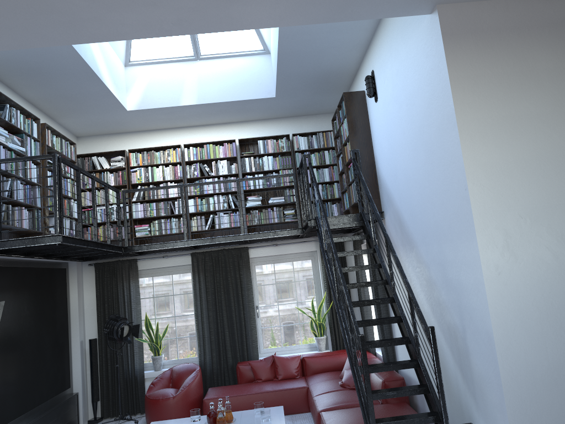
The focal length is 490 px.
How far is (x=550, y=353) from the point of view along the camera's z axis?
3418 mm

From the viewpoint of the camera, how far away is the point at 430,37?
4030mm

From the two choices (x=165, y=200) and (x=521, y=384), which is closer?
(x=521, y=384)

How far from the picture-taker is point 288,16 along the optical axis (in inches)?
148

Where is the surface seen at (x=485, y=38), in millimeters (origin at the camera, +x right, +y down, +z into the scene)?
(1576, -1197, 3801)

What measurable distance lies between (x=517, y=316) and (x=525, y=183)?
0.97 metres

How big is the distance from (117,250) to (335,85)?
391cm

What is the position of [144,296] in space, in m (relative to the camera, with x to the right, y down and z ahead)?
(-2.27, 1.70, 8.01)

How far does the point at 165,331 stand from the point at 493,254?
5741 millimetres

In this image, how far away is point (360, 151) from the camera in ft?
20.7

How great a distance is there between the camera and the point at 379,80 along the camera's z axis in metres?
5.68

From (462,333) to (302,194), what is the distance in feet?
11.8

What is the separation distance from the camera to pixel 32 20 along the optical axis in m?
3.43

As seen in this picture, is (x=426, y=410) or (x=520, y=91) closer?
(x=520, y=91)

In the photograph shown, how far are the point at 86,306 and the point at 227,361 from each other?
2413 mm

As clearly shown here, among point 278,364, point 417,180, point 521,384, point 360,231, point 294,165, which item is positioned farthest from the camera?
point 294,165

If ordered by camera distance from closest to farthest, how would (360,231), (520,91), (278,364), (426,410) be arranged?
(520,91) < (426,410) < (278,364) < (360,231)

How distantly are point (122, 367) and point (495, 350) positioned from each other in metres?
5.98

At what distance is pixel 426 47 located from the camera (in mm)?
4126

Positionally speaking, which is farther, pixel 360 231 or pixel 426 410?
pixel 360 231

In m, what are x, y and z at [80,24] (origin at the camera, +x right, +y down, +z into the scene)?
(-1.46, -1.22, 3.55)

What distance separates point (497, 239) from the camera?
3.54 meters

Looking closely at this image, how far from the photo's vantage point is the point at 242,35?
7252mm
